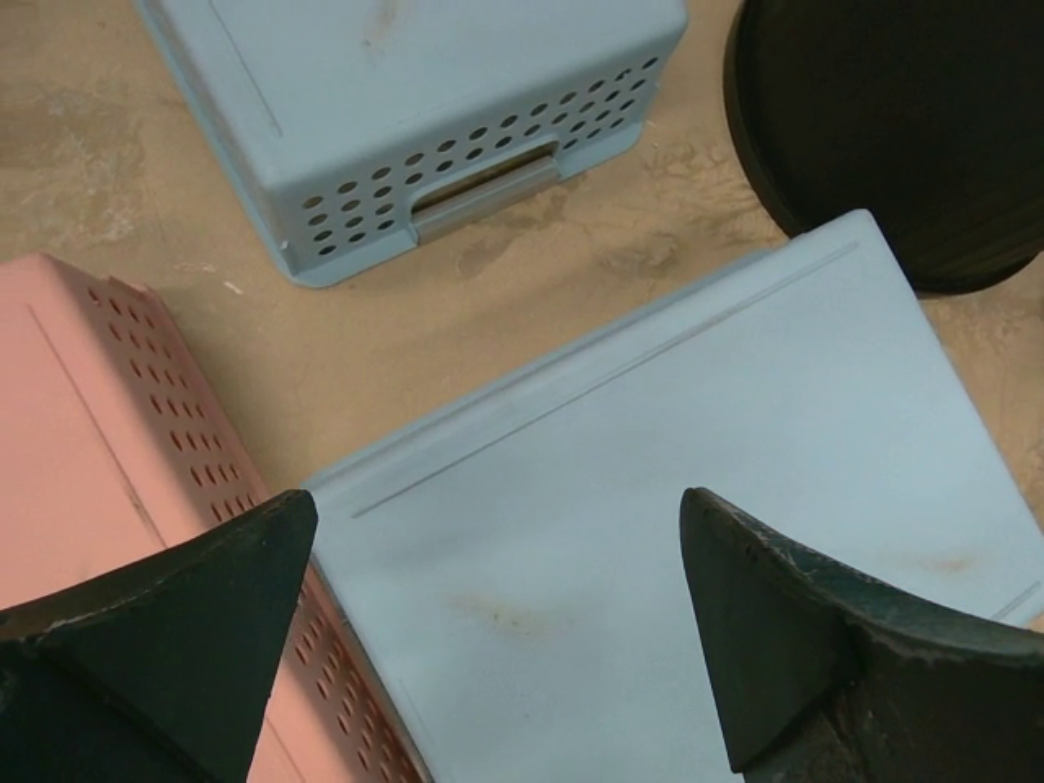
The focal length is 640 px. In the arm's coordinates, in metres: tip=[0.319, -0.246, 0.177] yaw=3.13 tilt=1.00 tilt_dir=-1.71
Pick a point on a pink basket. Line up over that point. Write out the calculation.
Pink basket: at (124, 457)
Going straight down, the gripper lands at: (461, 501)
Error right in the image: about -0.107 m
Error up in the image: about 0.014 m
Image right, in the arm's axes = (cos(yaw), sin(yaw)) = (cos(3.13), sin(3.13)) = (-1.000, 0.012)
Image up, in the arm's axes = (-sin(yaw), cos(yaw)) = (-0.012, -1.000)
Move = error right * image right + error up * image up = -0.107 * (-1.000, 0.012) + 0.014 * (-0.012, -1.000) = (0.107, -0.015) m
Goal = tip + move = (0.319, -0.246) + (0.107, -0.015) = (0.426, -0.261) m
Length of the move = sqrt(0.107^2 + (-0.015)^2) = 0.108 m
Lined up before the move (within 0.02 m)? 0.108 >= 0.02, so no
